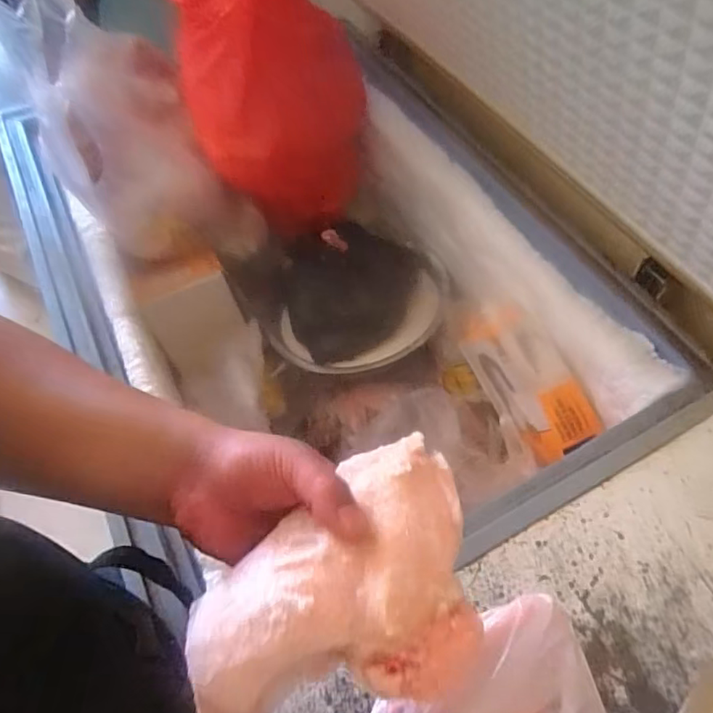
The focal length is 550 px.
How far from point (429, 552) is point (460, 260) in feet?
3.139

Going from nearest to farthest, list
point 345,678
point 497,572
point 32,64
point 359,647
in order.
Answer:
point 359,647 → point 345,678 → point 497,572 → point 32,64

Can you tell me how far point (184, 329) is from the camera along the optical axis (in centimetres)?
102.7

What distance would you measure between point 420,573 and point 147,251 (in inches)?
34.67

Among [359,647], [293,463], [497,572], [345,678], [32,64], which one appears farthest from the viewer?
[32,64]

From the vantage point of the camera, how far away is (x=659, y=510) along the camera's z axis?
53.2 cm

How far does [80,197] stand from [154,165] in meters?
0.126

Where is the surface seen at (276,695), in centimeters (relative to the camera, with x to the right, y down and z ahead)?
(-3.6, 15.7, 26.1)

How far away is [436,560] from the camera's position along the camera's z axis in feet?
0.943

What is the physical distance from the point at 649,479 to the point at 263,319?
0.742m

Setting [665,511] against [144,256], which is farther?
[144,256]

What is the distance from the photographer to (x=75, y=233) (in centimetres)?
90.7

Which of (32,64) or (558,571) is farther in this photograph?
(32,64)

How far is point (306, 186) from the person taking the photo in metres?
1.046

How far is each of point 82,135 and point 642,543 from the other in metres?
0.958

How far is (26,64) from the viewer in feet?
2.961

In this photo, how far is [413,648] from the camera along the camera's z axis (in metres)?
0.269

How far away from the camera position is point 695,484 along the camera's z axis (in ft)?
1.788

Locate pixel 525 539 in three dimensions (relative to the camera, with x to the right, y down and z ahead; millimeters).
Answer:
(162, 174, 522)

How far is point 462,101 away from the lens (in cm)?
94.0

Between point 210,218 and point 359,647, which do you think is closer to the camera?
point 359,647

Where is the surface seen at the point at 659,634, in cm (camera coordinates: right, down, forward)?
(26.5, 24.3, 47.2)

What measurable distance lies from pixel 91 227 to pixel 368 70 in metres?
0.589
